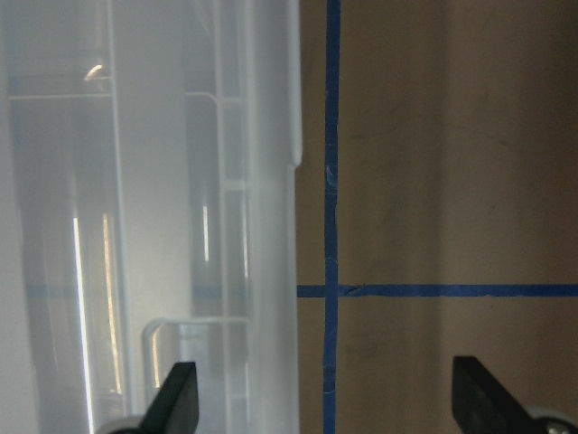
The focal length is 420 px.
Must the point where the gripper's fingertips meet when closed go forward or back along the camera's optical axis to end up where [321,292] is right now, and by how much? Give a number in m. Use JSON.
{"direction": "forward", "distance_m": 0.171}

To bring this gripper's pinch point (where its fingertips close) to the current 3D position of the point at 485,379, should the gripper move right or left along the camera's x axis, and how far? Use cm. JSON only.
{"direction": "right", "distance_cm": 4.7}

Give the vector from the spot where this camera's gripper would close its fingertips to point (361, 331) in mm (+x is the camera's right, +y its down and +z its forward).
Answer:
(43, 34, 175)

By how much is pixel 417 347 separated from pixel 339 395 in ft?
0.246

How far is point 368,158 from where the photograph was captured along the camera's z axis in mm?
318

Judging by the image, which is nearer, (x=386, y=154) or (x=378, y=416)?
(x=386, y=154)

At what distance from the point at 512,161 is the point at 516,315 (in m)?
0.122

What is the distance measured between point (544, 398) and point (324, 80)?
31.1 cm

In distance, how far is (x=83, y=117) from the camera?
0.312 meters

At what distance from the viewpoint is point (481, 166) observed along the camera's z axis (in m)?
0.318

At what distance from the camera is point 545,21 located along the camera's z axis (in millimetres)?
305

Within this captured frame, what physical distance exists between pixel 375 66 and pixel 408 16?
42 millimetres

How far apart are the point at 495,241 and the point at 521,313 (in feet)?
0.205

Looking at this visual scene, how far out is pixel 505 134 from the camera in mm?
315

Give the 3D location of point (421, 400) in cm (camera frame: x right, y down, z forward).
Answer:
(10.4, 15.3, 34.1)

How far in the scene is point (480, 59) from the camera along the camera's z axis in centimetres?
30.8

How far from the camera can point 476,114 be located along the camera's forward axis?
314mm

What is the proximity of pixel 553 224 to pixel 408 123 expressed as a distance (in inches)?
5.43

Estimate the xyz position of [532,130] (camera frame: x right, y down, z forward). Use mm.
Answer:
(180, -63, 315)

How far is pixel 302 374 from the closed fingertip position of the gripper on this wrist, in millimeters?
193

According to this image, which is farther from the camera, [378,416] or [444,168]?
[378,416]

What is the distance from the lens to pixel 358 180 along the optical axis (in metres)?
0.320

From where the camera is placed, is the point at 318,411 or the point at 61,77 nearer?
the point at 61,77

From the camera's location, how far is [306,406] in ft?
1.122

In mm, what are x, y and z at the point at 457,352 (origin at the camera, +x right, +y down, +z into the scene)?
(131, 111, 336)
